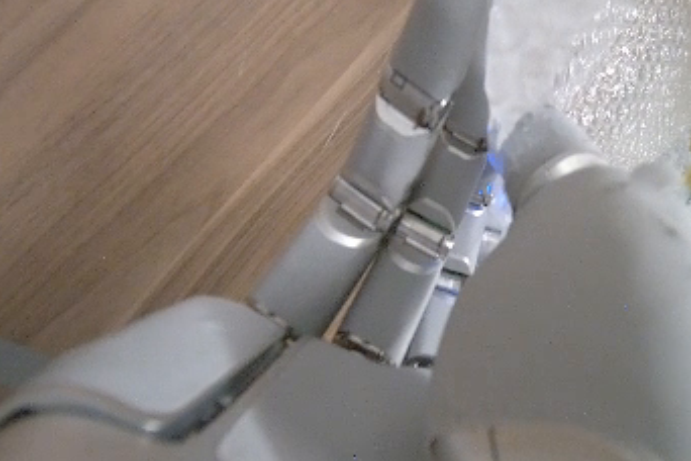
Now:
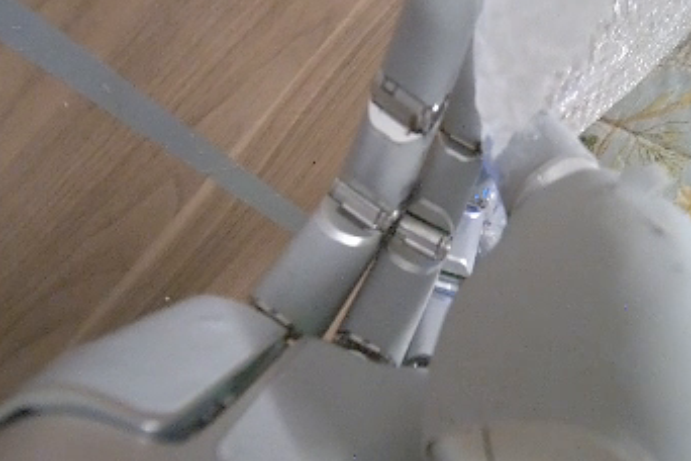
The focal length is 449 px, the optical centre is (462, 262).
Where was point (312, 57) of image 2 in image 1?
[202, 233]
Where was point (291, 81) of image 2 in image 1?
[176, 263]
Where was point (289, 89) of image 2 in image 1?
[173, 272]
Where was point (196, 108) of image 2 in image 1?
[39, 316]
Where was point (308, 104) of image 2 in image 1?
[198, 282]
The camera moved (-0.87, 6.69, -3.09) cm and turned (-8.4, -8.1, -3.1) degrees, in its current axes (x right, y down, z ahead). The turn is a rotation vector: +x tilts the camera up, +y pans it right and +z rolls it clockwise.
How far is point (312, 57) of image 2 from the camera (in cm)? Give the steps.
In image 1: (202, 233)
Lens distortion: small, but non-square pixels can throw off triangulation
Estimated depth ~ 30.8 cm
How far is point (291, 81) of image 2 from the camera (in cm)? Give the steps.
In image 1: (176, 263)
Lens distortion: small, but non-square pixels can throw off triangulation
Estimated depth ~ 30.6 cm
